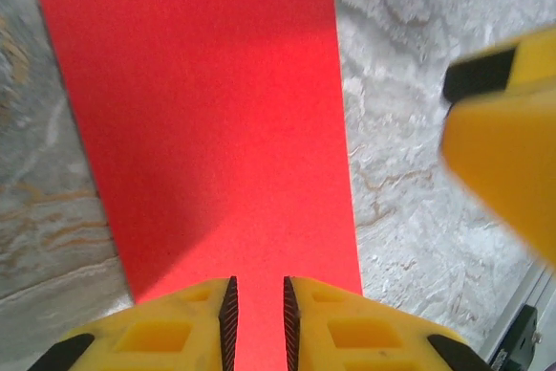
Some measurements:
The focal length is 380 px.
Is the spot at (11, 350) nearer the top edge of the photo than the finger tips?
No.
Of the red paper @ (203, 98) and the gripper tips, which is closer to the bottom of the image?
The gripper tips.
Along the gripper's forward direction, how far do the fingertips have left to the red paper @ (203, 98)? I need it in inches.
1.3 inches.
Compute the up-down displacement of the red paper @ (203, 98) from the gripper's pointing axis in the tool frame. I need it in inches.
Up 1.6 inches.
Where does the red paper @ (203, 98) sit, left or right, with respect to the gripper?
Left.
